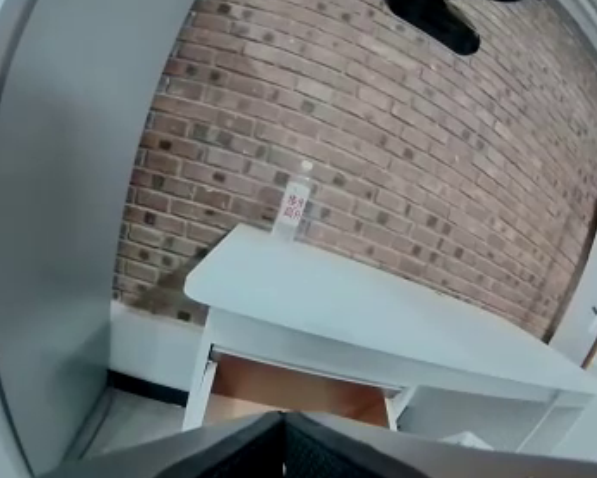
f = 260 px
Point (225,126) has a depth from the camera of 0.731m.
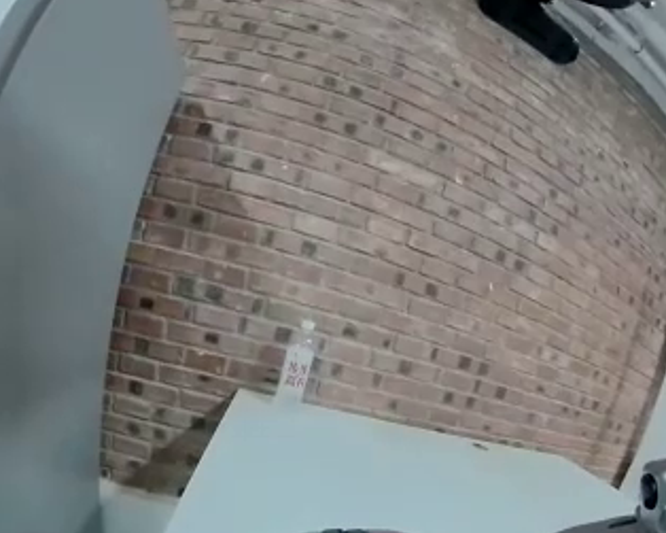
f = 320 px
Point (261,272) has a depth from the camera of 0.809m.
